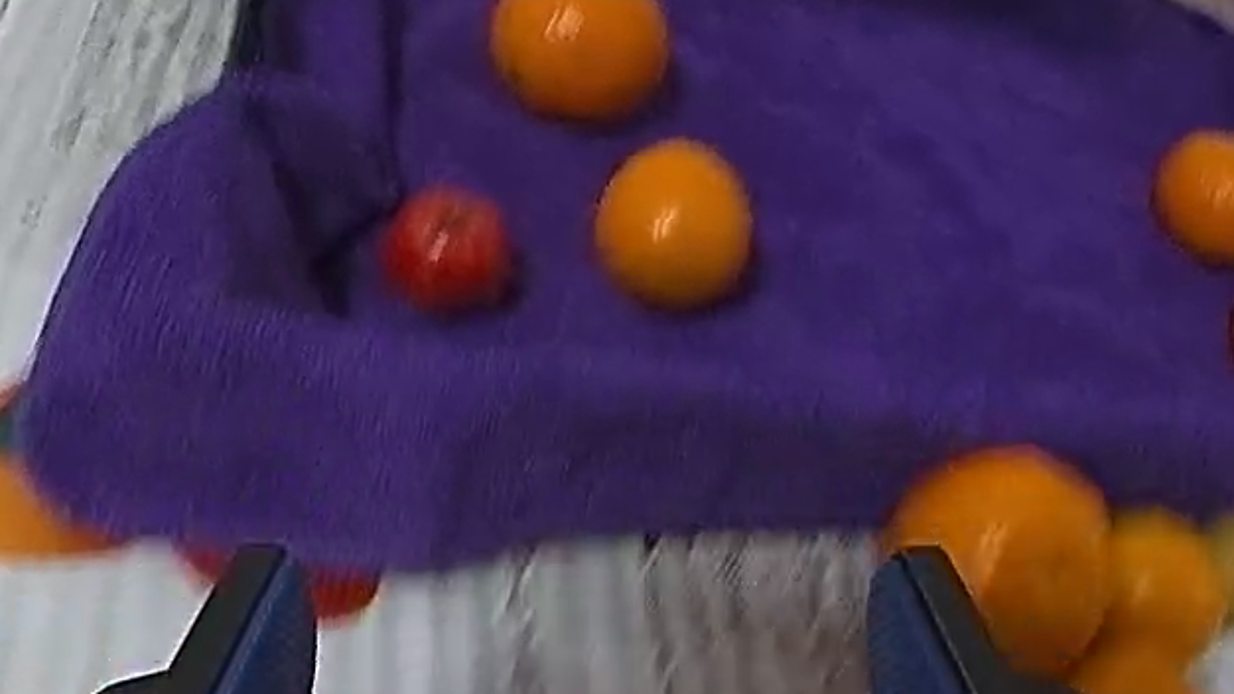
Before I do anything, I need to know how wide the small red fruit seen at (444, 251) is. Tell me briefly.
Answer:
Around 2.5 cm across.
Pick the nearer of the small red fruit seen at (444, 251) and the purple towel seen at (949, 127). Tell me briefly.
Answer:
It looks like the small red fruit is nearer.
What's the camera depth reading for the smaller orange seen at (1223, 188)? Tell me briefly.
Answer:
Depth: 32.1 cm.
